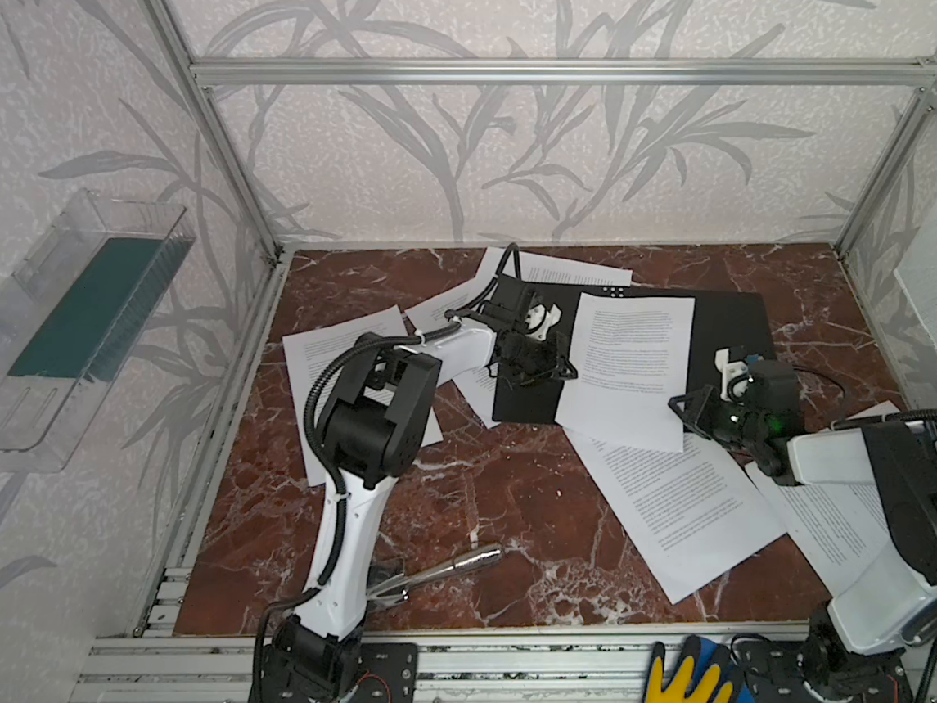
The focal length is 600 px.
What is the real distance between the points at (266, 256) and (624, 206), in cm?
74.9
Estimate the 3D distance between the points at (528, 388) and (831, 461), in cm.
46.6
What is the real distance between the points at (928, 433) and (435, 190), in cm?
89.9
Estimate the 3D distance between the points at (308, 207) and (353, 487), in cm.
75.1
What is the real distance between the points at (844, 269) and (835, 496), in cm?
53.6
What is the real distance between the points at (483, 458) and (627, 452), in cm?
22.8
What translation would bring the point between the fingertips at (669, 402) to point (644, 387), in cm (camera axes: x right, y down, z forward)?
-3.4, -1.8, 3.7
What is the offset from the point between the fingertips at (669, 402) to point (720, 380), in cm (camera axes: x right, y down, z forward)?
5.9, -4.5, -7.5
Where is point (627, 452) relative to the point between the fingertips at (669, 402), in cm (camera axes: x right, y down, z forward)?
-7.3, 7.6, -2.3
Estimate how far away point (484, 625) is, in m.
0.796
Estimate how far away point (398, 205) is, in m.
1.204
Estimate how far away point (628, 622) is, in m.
0.799
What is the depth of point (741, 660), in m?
0.762
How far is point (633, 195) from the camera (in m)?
1.195
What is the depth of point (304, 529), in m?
0.876
